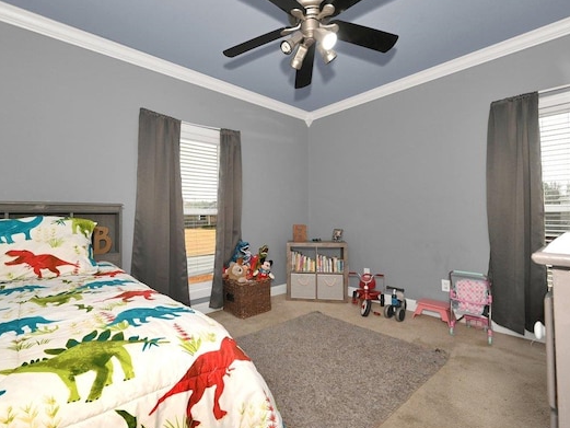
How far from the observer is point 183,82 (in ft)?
10.2

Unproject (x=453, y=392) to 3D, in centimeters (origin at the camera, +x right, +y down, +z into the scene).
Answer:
(105, 113, 189)

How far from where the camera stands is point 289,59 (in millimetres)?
2944

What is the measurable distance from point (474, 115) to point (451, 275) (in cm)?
164

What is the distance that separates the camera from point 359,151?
3.95 m

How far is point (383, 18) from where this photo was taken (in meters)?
2.39

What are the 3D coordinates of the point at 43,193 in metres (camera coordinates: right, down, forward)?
(-2.02, -0.17, 2.21)

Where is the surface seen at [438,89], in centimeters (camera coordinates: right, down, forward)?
(165, -136, 333)

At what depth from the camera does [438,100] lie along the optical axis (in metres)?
3.33

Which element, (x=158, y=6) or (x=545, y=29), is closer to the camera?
(x=158, y=6)

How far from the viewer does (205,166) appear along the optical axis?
131 inches

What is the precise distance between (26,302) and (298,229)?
322 centimetres

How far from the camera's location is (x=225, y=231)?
133 inches

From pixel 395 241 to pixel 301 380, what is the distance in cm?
224

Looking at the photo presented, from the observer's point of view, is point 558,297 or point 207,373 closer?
point 558,297

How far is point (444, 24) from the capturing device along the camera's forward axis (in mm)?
2537

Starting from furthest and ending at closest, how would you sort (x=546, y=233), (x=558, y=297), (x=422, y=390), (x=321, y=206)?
(x=321, y=206), (x=546, y=233), (x=422, y=390), (x=558, y=297)

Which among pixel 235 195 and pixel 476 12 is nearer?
pixel 476 12

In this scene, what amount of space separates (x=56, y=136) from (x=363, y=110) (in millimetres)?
3452

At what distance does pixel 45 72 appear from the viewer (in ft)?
7.41

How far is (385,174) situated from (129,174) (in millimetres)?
2952

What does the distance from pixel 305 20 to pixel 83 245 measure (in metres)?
2.02

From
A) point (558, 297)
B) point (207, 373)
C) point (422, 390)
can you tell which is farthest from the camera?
point (422, 390)
